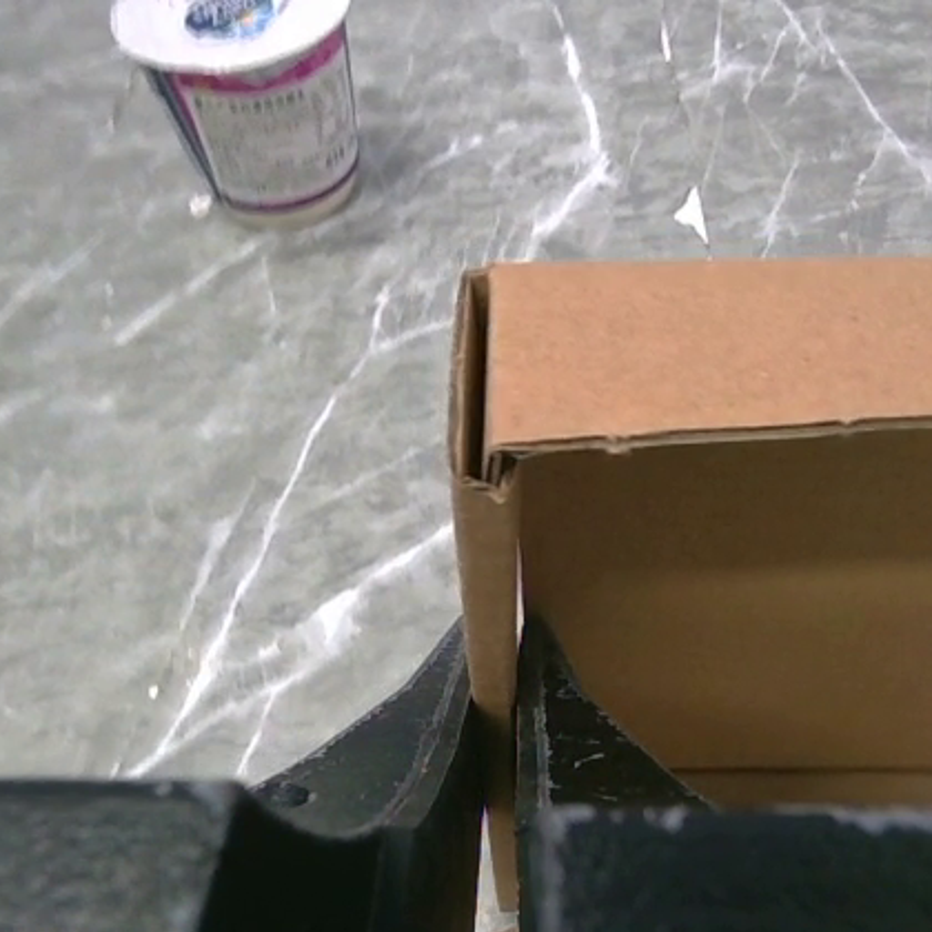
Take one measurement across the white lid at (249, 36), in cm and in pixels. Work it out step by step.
Real size ≈ 6.4 cm
Edges: (114, 36), (325, 36)
Apparent size = 325 − 114 = 211 px
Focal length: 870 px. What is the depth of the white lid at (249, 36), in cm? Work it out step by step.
Depth = focal length × real size / apparent size = 870 × 6.4 / 211 = 26.4 cm
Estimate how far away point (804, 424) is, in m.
0.088
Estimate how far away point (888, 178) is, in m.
0.311
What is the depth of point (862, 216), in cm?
30.1
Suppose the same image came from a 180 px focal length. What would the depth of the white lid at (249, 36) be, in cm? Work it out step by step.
Depth = focal length × real size / apparent size = 180 × 6.4 / 211 = 5.5 cm
